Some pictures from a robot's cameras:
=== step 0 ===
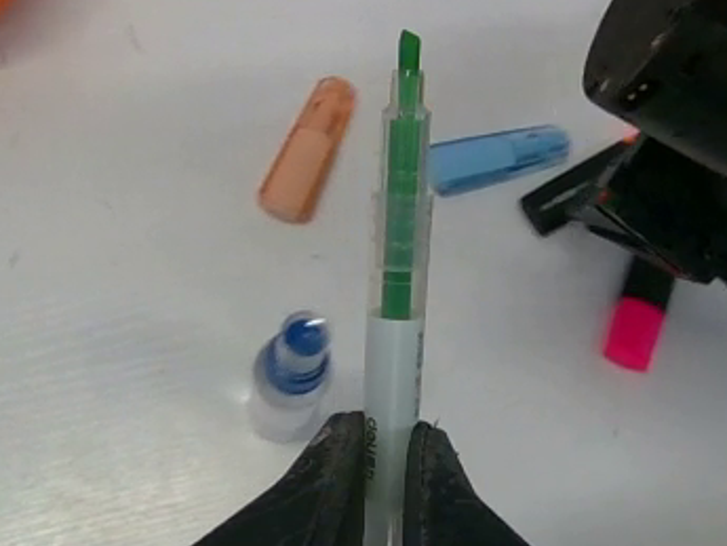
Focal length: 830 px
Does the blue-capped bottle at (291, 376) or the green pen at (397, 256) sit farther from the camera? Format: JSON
{"result": "blue-capped bottle"}

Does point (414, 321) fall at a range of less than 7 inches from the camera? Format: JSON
{"result": true}

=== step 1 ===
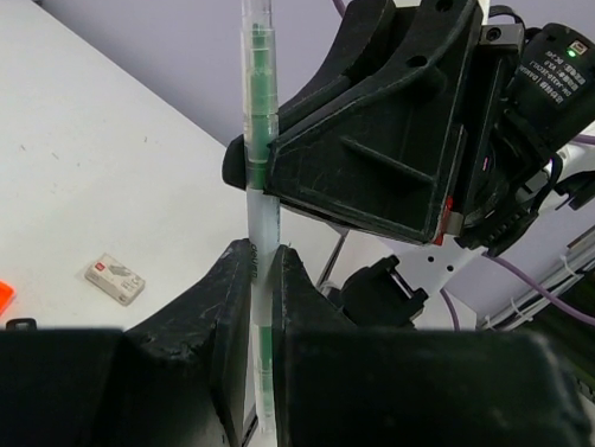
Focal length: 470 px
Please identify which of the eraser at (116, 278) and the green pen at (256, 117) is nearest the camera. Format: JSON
{"result": "green pen"}

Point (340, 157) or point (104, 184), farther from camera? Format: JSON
{"result": "point (104, 184)"}

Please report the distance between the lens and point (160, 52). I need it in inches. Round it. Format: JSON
{"result_in": 32}

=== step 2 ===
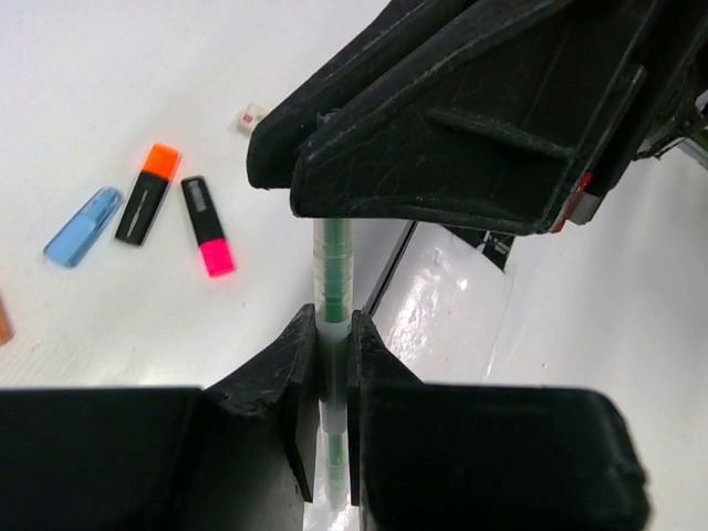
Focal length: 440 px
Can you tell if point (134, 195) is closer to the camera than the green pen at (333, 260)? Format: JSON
{"result": false}

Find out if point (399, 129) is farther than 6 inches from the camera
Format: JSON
{"result": false}

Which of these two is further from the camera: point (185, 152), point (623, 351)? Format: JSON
{"result": "point (623, 351)"}

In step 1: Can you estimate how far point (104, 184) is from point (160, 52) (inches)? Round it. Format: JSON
{"result_in": 13}

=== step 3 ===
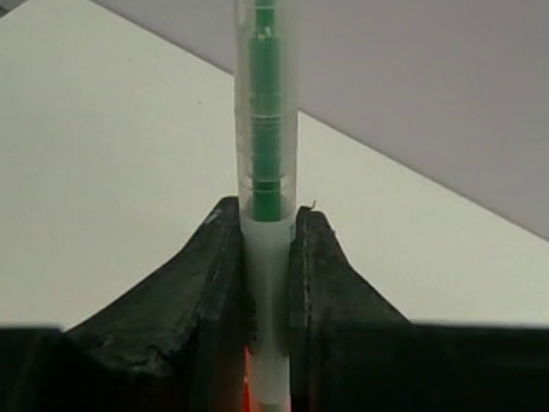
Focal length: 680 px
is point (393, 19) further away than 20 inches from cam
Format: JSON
{"result": false}

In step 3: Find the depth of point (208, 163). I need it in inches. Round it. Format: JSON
{"result_in": 16}

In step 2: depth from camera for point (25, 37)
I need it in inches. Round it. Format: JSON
{"result_in": 17}

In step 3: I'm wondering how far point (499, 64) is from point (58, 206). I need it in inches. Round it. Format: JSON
{"result_in": 10}

